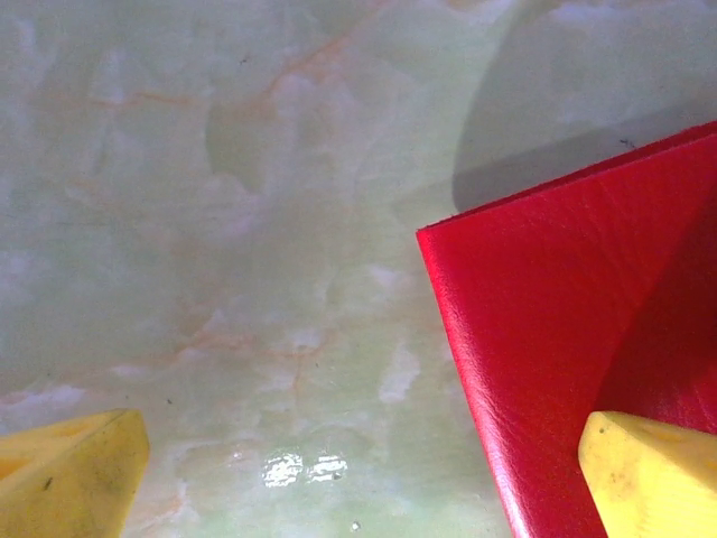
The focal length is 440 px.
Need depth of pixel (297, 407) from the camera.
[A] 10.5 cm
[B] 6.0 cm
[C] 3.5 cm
[A] 10.5 cm
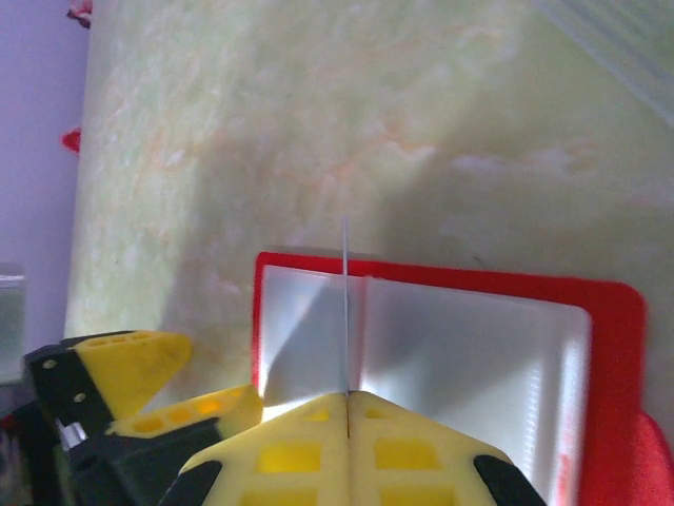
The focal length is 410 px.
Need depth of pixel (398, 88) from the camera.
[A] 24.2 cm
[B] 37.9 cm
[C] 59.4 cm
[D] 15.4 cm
[D] 15.4 cm
